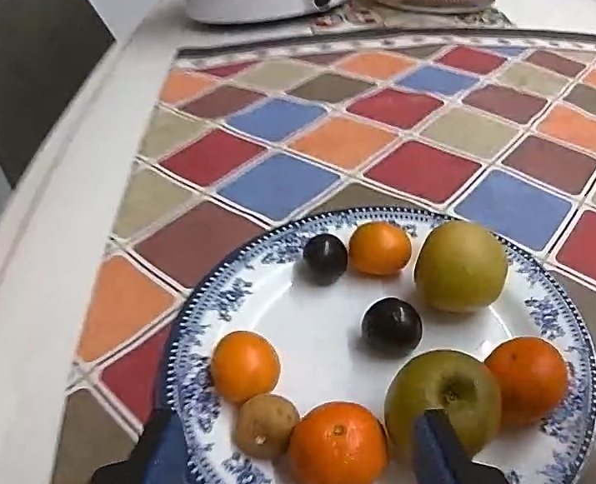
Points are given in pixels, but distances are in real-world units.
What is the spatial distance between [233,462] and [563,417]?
152mm

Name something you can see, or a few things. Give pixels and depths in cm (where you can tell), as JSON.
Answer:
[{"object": "yellow-green pear", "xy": [461, 266], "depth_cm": 23.8}, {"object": "small tan-brown fruit", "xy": [265, 426], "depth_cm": 20.4}, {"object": "duller olive-green apple", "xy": [443, 396], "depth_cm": 18.5}, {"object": "worktop", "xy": [38, 258], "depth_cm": 34.4}, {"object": "plate", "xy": [572, 358]}]

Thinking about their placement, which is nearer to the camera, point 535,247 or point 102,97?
point 535,247

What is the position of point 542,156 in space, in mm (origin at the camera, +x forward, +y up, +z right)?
(378, 73, 196)

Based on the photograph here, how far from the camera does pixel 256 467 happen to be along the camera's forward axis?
0.206 meters

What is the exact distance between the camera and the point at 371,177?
0.372m

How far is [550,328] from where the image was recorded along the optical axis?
24.2 cm

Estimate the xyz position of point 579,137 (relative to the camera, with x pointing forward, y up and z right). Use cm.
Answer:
(40.0, 9.8, 24.8)

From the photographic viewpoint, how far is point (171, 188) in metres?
0.388

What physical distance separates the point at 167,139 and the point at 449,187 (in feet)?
0.822

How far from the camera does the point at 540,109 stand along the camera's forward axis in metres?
0.437

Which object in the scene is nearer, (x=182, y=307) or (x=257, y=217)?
(x=182, y=307)

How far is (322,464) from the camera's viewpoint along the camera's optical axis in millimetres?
185

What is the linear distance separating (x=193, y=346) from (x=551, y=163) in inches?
11.93

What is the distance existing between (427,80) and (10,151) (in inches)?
21.67

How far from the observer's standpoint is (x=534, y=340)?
210 millimetres

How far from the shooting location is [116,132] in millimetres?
475
